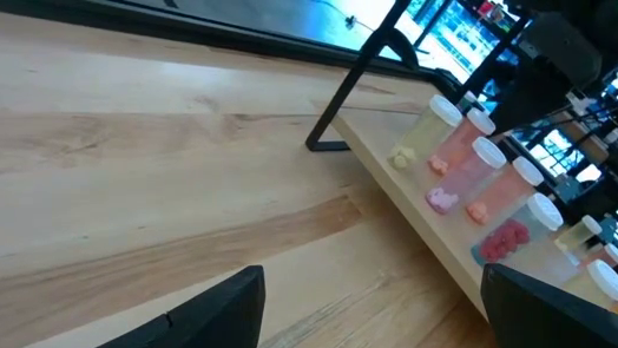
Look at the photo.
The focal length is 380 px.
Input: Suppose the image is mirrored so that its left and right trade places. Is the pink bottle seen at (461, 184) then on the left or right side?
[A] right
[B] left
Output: B
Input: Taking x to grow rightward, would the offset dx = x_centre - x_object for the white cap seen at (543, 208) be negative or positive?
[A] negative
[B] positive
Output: A
